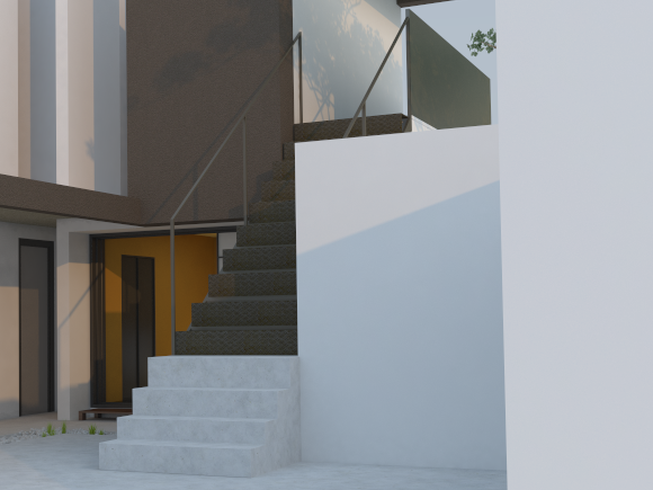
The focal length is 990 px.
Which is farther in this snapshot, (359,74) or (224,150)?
(359,74)

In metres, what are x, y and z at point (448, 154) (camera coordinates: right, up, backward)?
(0.81, 0.60, -6.63)

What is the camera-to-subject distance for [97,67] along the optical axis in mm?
11473

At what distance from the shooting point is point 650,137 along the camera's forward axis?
2.25m

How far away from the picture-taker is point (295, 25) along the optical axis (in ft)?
32.7

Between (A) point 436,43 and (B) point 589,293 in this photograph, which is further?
(A) point 436,43

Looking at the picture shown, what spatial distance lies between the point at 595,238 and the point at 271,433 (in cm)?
453

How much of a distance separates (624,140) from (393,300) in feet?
14.8

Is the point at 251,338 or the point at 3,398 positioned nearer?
the point at 251,338

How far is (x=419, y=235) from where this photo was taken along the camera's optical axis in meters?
6.68

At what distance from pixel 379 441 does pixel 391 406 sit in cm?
25

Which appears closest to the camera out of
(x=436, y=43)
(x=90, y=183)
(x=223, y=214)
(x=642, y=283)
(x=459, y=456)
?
(x=642, y=283)

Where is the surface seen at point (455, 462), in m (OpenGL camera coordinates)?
(0.85, -1.43, -6.49)

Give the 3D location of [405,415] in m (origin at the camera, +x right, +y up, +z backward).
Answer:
(0.53, -1.14, -6.64)

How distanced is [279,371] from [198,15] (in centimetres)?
455

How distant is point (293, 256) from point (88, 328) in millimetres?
3928

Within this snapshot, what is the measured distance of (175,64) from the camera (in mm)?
10054

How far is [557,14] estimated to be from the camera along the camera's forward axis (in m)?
2.35

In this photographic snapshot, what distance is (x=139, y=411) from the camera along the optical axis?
705 centimetres

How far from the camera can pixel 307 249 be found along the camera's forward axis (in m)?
7.00

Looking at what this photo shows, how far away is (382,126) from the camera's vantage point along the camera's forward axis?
30.9 feet

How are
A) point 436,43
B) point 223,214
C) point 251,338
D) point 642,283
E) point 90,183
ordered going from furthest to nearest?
point 90,183
point 436,43
point 223,214
point 251,338
point 642,283

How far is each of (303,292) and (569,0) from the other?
4797 mm
